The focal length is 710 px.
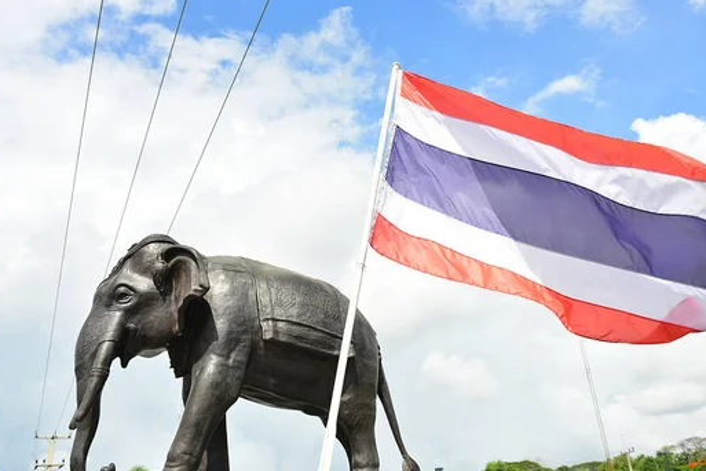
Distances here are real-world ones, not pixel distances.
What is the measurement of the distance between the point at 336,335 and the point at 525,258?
193cm

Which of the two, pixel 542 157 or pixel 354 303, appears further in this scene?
pixel 542 157

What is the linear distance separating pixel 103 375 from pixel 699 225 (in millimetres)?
5527

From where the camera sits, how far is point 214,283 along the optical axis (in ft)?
21.1

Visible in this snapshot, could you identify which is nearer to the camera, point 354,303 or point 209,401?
point 354,303

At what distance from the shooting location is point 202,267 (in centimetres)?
636

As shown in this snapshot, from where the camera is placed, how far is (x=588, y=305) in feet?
19.3

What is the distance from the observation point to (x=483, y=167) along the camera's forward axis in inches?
236

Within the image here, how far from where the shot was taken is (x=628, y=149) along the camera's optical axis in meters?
6.56

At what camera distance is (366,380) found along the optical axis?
6799mm

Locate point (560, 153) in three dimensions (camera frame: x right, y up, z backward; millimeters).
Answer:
(1845, 727, -6311)

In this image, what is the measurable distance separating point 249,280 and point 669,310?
3.74 metres

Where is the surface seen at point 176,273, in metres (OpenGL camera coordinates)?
(-1.58, -0.34, -6.45)

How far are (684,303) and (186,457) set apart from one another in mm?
4495

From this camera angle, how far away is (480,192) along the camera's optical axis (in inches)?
233

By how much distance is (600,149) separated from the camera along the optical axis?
647cm

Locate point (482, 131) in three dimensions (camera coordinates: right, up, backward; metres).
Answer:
(1.11, 0.89, -6.10)

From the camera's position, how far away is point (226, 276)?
650 centimetres

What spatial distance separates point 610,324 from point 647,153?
5.74ft

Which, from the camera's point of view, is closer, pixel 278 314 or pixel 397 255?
pixel 397 255

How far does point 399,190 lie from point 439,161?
503mm
